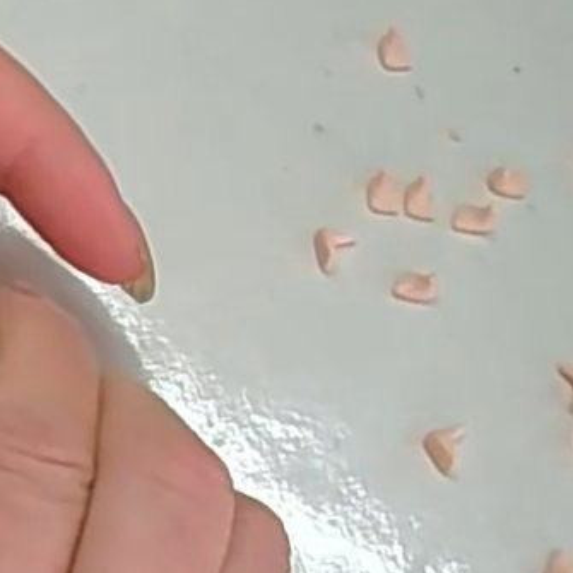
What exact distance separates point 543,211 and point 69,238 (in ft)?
0.322

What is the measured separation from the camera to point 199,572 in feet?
0.487

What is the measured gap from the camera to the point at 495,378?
0.214m

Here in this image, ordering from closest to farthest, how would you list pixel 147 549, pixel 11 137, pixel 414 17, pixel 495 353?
pixel 147 549
pixel 11 137
pixel 495 353
pixel 414 17

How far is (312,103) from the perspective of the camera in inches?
9.14

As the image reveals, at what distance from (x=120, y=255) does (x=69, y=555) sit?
0.165 ft

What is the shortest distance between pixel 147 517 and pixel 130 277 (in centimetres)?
4.5

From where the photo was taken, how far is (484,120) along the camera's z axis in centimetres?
23.4

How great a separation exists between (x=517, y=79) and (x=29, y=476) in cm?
13.9

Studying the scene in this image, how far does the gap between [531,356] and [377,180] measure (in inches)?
1.73

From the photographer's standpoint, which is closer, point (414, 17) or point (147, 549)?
point (147, 549)

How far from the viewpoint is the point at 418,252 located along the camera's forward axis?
0.221 m

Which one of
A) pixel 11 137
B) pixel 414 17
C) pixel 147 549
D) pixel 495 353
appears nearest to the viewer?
pixel 147 549

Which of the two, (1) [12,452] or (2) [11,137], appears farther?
(2) [11,137]

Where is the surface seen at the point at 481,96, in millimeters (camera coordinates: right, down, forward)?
(39, -38, 236)

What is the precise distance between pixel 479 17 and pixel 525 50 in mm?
12

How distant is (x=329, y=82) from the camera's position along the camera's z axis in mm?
234

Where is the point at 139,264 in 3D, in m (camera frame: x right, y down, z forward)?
(-0.023, -0.003, 0.178)

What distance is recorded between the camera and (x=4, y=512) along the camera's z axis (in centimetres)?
14.2

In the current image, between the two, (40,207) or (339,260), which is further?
(339,260)

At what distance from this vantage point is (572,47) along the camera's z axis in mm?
243

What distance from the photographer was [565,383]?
0.214 m

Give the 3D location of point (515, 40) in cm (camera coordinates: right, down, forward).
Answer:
(4.6, -5.0, 24.2)
